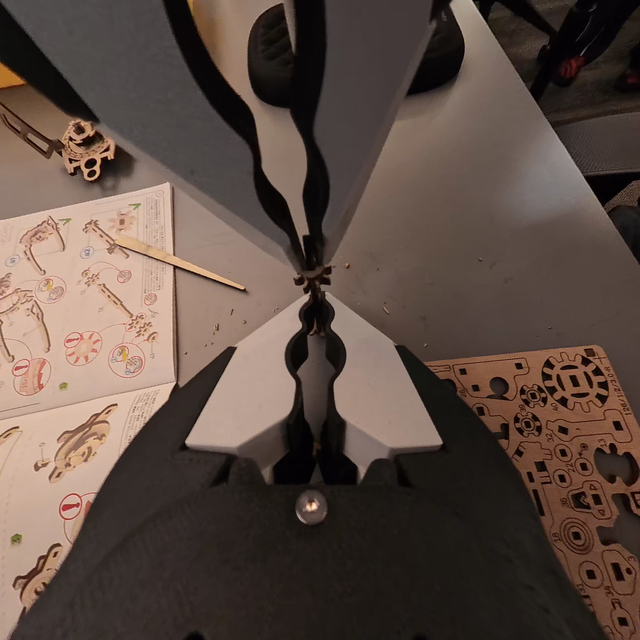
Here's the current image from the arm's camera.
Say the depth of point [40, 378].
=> Approximately 0.160m.
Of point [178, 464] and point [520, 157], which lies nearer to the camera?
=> Should be point [178, 464].
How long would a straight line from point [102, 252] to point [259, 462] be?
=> It comes to 0.203m.
